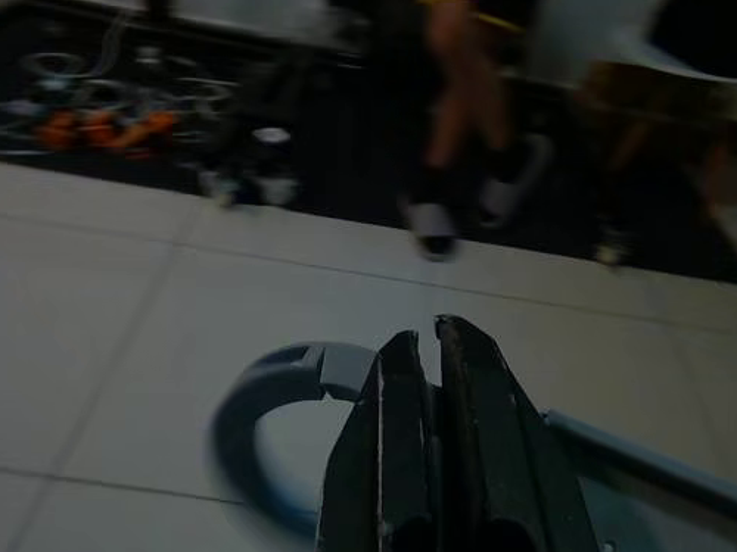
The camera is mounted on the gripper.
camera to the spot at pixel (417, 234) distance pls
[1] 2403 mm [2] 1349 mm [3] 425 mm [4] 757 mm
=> 2
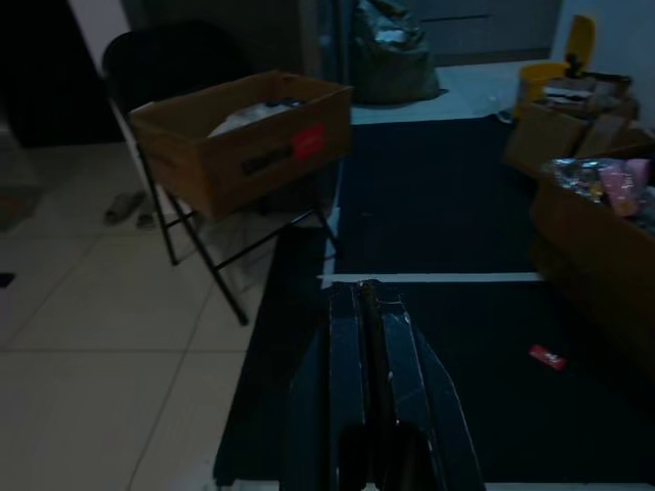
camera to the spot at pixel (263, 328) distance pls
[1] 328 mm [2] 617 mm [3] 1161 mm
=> 3
